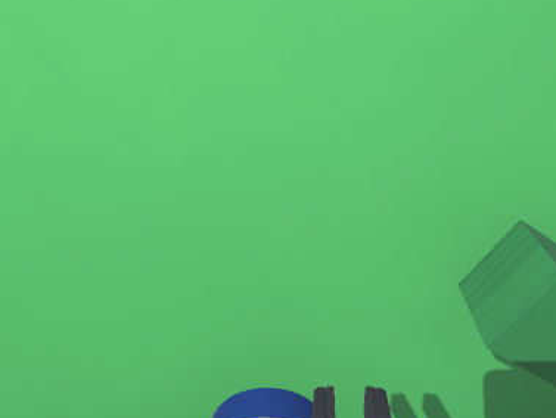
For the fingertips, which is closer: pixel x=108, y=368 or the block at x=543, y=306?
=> the block at x=543, y=306
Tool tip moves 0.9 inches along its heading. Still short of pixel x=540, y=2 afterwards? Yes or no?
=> yes
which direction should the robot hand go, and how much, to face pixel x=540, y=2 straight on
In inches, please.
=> 2 inches to the right, then 4 inches up
